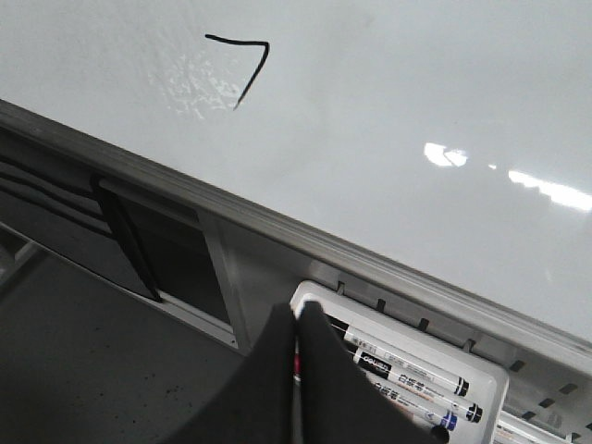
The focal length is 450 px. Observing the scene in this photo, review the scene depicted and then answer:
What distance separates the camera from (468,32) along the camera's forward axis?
0.252 m

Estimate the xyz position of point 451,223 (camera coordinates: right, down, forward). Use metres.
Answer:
(0.091, 0.007, 0.273)

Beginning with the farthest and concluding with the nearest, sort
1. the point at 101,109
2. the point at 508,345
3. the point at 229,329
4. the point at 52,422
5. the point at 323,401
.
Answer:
the point at 52,422 > the point at 229,329 > the point at 101,109 > the point at 508,345 > the point at 323,401

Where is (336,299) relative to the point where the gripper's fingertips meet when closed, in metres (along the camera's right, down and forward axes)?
(0.034, 0.051, 0.317)

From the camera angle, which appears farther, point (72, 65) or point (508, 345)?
point (72, 65)

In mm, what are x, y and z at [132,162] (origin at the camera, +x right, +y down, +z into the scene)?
(-129, -39, 352)

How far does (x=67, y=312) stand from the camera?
1.219 m

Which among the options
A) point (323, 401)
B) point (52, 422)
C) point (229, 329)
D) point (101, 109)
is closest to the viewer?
point (323, 401)

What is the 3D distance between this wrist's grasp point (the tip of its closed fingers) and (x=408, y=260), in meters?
0.182

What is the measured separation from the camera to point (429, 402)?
0.386 meters

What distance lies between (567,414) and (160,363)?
3.084 ft

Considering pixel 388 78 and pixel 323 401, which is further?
pixel 388 78

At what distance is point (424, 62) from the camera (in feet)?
0.865

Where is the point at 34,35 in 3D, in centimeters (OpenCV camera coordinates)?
(-21.1, -14.1, 36.4)

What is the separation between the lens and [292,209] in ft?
1.017

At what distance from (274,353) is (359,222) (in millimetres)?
212

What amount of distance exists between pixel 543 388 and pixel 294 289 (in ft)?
0.785

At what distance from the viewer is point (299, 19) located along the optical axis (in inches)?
11.28

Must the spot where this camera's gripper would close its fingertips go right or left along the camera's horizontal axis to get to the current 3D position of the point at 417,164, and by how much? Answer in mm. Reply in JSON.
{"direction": "right", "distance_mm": 71}

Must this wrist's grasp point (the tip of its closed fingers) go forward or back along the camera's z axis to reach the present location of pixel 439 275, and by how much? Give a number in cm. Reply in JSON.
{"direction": "forward", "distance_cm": 16.3}

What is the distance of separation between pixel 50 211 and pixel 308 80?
0.488 meters

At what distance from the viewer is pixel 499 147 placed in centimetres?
25.7

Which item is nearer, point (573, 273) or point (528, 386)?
point (573, 273)

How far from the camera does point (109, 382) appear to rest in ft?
3.598

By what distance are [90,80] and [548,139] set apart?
12.71 inches

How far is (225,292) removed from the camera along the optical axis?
21.83 inches

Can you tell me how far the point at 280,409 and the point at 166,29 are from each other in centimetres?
31.4
